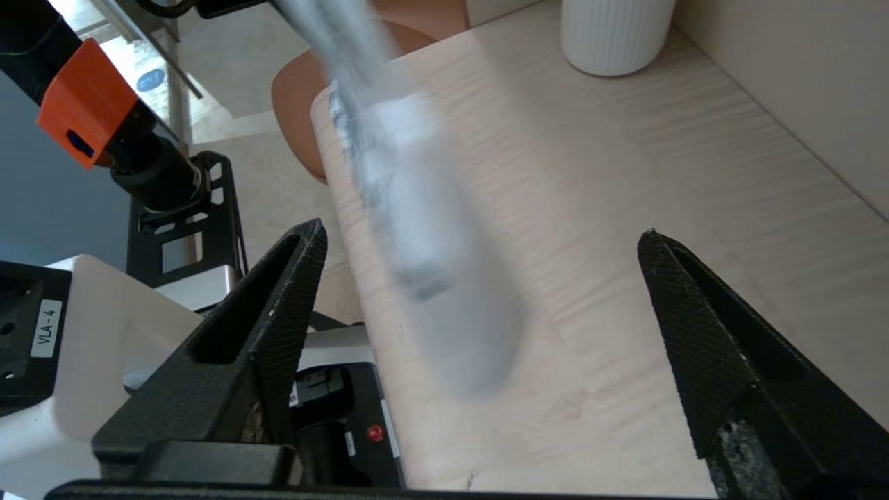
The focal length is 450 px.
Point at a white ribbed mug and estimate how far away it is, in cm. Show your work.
Position in the image: (612, 28)
Edges: (561, 38), (665, 38)
Span in the image = 665 - 561 = 104 px
Actual span ≈ 8.7 cm
Depth = focal length × actual span / span in the image = 450 × 8.7 / 104 = 37.6 cm
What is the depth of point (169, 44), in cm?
240.1
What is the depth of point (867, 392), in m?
0.24
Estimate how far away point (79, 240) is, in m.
1.01
